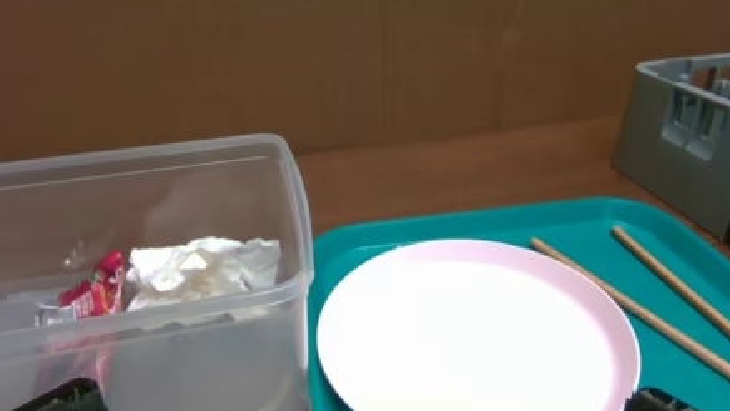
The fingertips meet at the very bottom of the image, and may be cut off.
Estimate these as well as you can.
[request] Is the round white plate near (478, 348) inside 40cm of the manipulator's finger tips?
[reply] yep
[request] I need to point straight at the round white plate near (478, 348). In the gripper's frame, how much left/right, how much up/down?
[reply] 6.8cm to the right, then 14.8cm down
